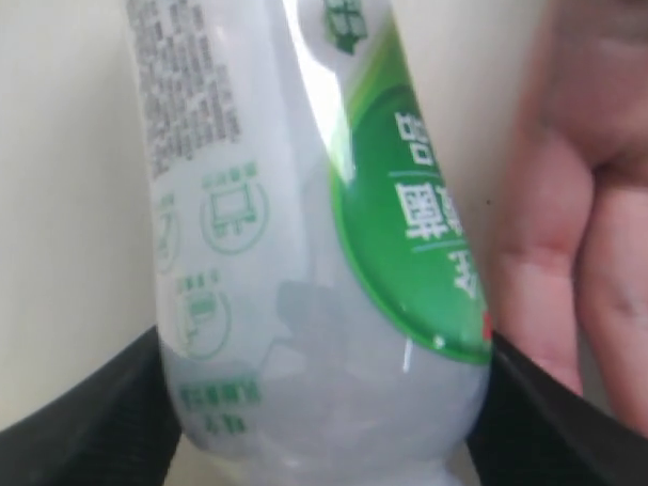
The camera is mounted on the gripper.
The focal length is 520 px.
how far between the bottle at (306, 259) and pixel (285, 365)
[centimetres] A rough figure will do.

~2 centimetres

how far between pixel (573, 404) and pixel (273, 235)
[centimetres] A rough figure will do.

~6 centimetres

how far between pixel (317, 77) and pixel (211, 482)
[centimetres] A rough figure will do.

~13 centimetres

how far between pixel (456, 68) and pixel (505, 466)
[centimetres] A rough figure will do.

~12 centimetres

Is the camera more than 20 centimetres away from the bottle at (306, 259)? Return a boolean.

False

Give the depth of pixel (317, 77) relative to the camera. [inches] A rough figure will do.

~4 inches

